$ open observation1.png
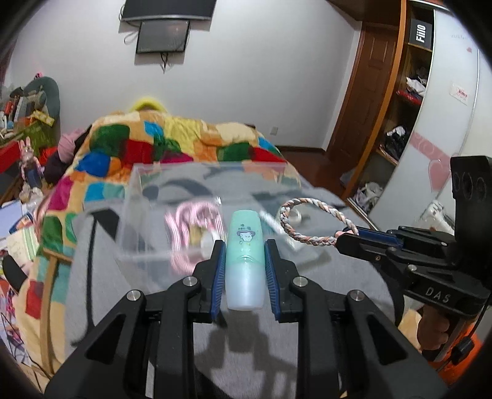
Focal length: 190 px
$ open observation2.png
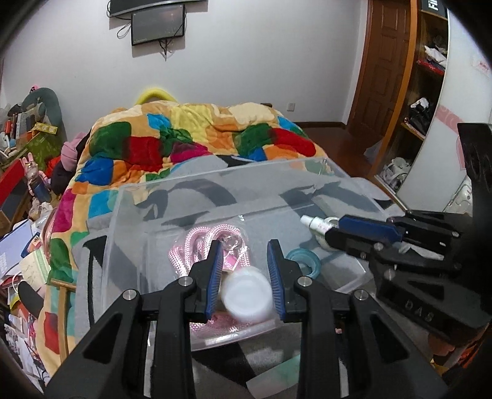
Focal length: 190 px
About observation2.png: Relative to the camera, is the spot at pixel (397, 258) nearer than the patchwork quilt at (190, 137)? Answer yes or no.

Yes

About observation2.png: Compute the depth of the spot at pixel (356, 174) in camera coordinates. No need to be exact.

The camera is separated from the spot at pixel (356, 174) by 141 cm.

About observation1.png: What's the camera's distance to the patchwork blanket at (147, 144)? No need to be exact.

The patchwork blanket at (147, 144) appears at a camera distance of 62 cm.

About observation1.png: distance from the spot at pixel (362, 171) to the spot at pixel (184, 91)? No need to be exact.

As the crow flies, the spot at pixel (362, 171) to the spot at pixel (184, 91) is 164 cm.

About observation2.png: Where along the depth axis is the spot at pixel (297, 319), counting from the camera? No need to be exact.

Along the camera's viewing axis, the spot at pixel (297, 319) is 6 cm out.

